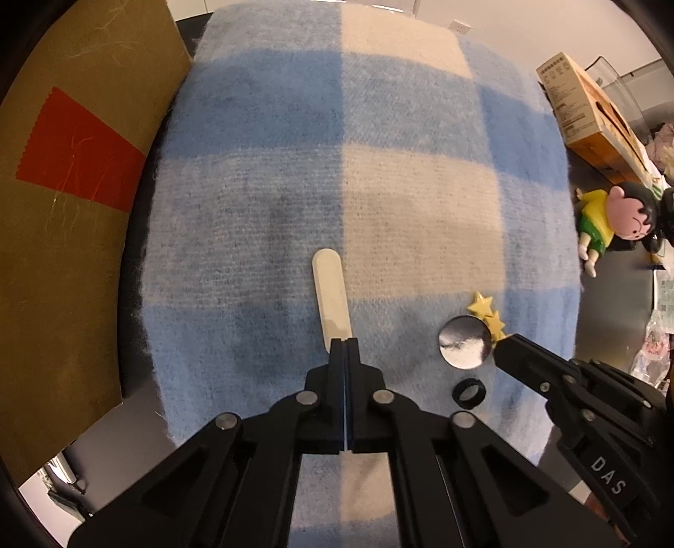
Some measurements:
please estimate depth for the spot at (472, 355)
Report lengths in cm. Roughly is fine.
Approx. 17 cm.

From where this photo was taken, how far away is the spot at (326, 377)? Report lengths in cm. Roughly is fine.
Approx. 9 cm.

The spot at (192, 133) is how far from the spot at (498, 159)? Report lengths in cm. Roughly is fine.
Approx. 25 cm.

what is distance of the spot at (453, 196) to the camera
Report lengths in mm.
Approx. 176 mm.

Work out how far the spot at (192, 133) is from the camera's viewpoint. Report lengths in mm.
Approx. 144 mm.

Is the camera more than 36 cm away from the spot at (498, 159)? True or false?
False.

